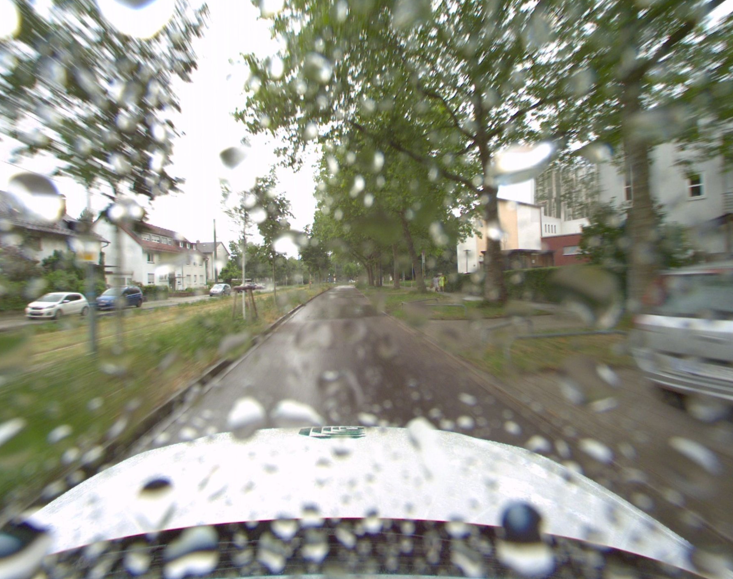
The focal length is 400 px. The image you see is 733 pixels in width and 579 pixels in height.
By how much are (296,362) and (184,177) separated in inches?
146

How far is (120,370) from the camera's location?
5368 mm

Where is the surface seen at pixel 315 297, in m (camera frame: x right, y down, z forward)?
(-4.30, 0.65, 32.63)

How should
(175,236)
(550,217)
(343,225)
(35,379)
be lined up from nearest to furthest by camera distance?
(35,379) → (343,225) → (175,236) → (550,217)

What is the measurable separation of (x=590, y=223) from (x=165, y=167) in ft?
70.8

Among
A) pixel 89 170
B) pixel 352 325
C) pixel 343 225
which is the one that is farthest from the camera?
pixel 343 225

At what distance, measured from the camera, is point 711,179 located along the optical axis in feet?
69.7

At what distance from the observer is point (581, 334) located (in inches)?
328

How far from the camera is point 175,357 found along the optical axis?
6.84 meters

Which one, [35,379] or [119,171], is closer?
[35,379]

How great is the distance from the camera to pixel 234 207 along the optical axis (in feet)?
41.2

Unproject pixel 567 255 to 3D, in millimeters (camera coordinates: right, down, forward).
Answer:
(16836, -2889, 35692)

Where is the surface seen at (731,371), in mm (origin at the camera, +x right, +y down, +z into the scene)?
(2970, 655, 3638)

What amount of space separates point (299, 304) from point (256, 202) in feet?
33.5

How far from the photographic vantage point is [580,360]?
667 cm

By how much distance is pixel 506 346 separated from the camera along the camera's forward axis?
25.4ft

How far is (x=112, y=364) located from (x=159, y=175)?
3.17 metres

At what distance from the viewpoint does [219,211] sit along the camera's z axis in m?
13.2

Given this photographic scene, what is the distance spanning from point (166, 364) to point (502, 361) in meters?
5.51

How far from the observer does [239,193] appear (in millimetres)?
12863

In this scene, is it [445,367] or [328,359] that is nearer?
[445,367]

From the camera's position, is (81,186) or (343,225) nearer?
(81,186)

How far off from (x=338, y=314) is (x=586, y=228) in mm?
13692
